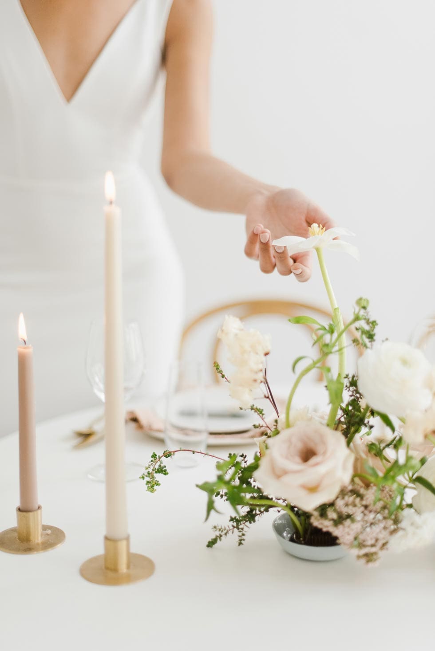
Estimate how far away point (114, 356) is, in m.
0.622
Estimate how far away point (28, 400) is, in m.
0.739
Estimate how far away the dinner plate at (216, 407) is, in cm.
119.9
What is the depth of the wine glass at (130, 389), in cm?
108.1
